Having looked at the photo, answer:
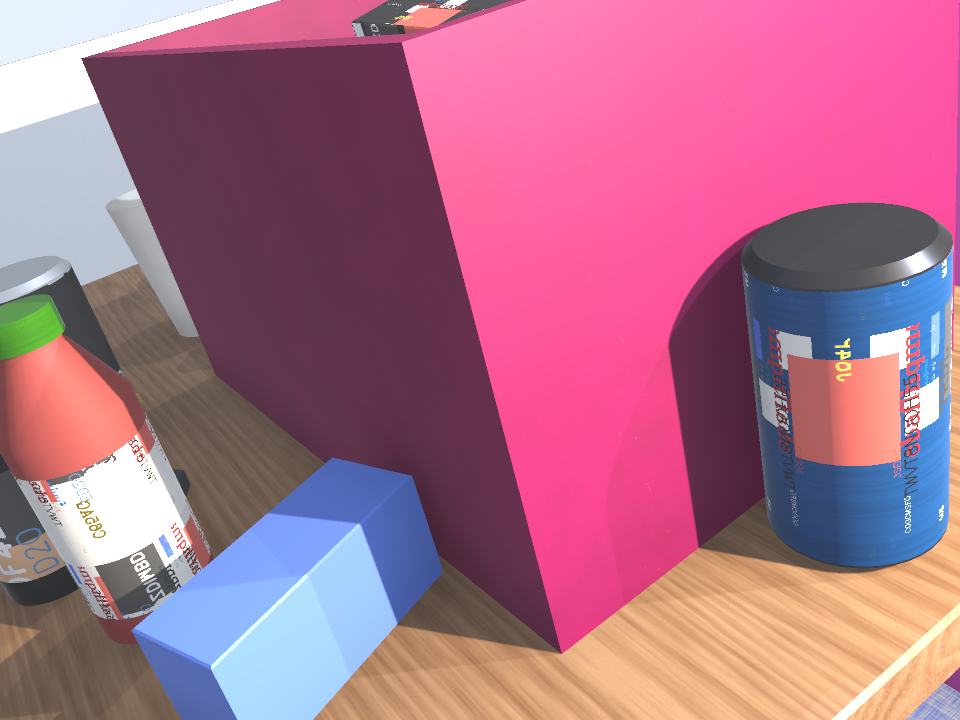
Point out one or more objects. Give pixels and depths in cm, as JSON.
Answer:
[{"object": "bottle", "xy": [93, 470], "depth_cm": 34.7}, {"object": "block", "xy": [295, 599], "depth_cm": 31.0}]

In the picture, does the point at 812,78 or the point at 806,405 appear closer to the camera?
the point at 806,405

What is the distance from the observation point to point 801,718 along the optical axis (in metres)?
0.278

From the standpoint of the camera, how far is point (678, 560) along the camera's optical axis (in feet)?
1.150

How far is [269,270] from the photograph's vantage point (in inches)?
15.95

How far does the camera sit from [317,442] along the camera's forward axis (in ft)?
1.557

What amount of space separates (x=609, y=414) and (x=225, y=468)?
0.277m

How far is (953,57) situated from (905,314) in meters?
0.163

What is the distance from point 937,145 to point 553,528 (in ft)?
0.794

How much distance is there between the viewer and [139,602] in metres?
0.374

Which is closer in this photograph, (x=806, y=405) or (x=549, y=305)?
(x=549, y=305)

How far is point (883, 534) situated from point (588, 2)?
0.208m

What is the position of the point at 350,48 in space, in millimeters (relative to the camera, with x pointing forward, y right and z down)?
(248, -37, -88)

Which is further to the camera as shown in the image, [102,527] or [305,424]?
[305,424]

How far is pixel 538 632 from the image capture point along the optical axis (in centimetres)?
33.3

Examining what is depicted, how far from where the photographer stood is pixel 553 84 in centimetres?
25.5

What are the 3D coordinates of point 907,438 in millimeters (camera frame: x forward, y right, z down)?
(295, 143, 26)

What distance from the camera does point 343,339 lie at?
364 millimetres
